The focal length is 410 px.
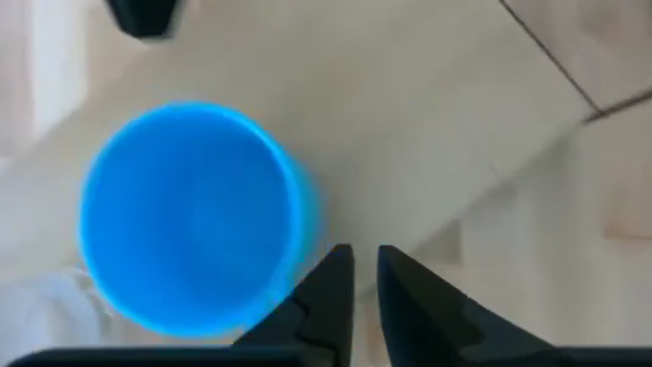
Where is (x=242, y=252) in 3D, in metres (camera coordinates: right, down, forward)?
(-0.048, 0.040, 0.235)

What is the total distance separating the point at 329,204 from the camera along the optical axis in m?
0.243

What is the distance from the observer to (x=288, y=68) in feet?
0.817

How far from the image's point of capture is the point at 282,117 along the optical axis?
249 millimetres

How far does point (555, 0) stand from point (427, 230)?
18.3 cm

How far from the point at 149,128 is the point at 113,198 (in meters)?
0.033

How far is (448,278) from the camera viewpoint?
0.900ft

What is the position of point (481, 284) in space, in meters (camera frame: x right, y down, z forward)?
(0.104, 0.067, 0.272)

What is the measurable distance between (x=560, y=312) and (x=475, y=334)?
25.1cm

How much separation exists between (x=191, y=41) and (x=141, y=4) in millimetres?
146

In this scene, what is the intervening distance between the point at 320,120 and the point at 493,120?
0.325 ft

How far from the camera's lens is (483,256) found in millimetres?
273

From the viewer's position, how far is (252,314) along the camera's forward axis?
0.160m

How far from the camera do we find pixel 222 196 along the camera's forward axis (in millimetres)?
235

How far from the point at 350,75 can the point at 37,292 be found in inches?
9.55

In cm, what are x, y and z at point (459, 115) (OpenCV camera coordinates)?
(7.6, -3.9, 23.6)

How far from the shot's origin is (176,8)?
123 mm

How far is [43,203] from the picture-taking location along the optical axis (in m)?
0.267

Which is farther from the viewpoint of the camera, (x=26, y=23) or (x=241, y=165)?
(x=26, y=23)
